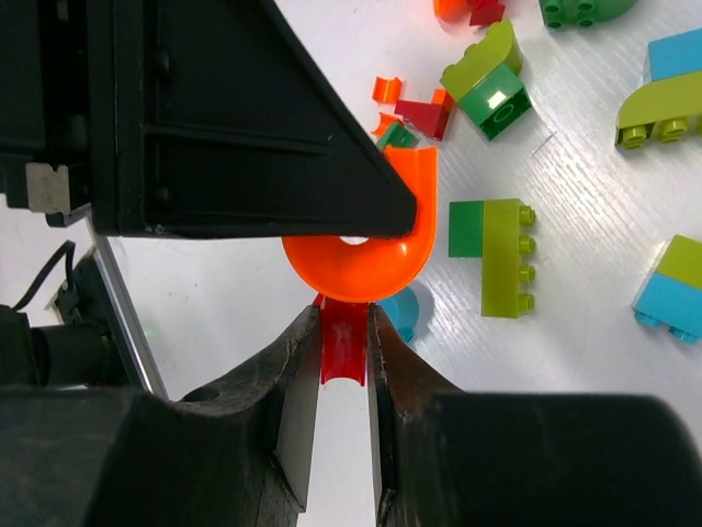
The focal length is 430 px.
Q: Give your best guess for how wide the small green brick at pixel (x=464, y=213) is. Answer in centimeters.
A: 1.8 centimeters
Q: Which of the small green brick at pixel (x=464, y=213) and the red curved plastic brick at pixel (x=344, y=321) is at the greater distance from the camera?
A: The small green brick
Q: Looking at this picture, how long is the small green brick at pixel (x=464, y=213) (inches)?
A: 1.2 inches
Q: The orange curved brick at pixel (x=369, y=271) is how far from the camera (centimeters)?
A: 13.8 centimeters
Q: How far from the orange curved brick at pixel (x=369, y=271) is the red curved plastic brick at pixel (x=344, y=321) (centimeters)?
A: 2.0 centimeters
